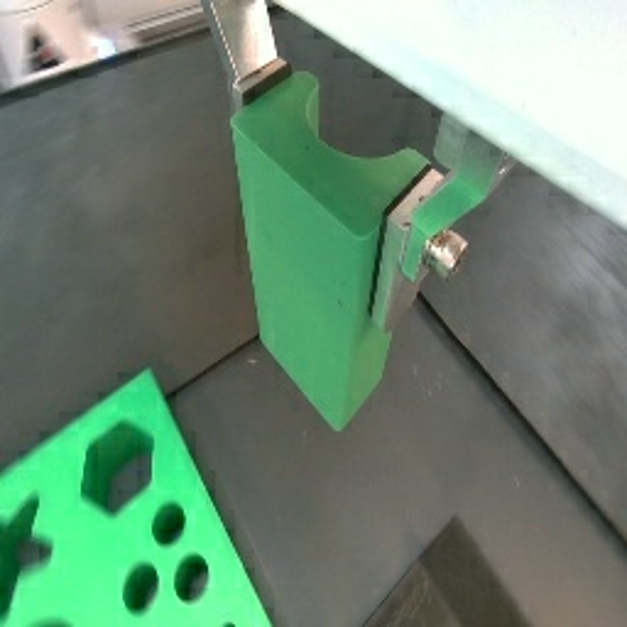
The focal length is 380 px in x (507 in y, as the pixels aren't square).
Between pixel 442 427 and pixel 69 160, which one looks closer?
pixel 69 160

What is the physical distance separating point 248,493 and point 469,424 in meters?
0.209

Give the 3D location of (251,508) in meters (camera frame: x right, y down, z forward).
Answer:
(-0.046, 0.121, 0.315)

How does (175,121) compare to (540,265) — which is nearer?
(175,121)

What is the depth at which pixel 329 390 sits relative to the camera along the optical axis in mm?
169

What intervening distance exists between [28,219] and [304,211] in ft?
0.893

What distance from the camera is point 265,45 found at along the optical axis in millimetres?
129

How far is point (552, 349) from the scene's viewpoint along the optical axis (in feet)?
1.142

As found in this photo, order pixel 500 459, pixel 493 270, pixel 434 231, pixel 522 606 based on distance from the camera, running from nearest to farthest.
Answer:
pixel 434 231, pixel 522 606, pixel 500 459, pixel 493 270

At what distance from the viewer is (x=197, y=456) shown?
33.2 cm

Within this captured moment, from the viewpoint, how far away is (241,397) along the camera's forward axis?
1.179ft

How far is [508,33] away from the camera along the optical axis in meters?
0.061

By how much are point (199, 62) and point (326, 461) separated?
0.941 feet

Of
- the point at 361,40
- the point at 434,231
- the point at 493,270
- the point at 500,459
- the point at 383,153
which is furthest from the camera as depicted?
the point at 383,153

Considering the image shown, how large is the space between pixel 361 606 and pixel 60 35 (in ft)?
1.674

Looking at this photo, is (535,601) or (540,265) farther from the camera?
(540,265)

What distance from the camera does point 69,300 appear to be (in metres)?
0.305

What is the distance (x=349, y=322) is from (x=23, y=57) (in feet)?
1.473

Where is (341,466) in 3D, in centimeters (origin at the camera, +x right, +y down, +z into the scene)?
(3.1, 10.1, 33.6)

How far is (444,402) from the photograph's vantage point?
1.212ft

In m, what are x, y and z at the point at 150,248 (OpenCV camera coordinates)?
(-0.134, -0.042, 0.329)

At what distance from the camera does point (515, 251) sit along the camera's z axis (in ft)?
1.217
